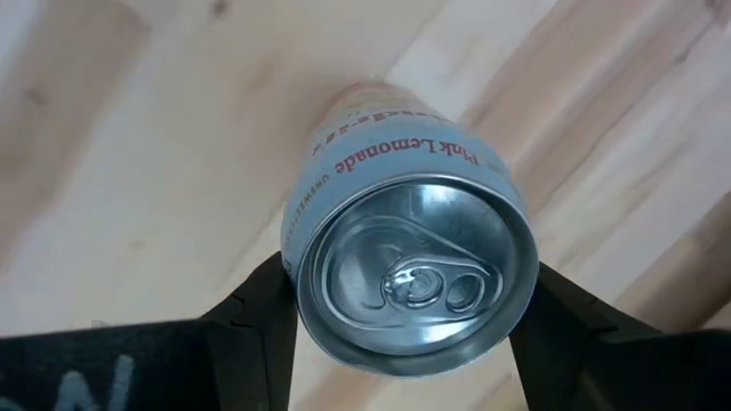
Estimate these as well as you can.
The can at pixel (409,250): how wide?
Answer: 2.4 in
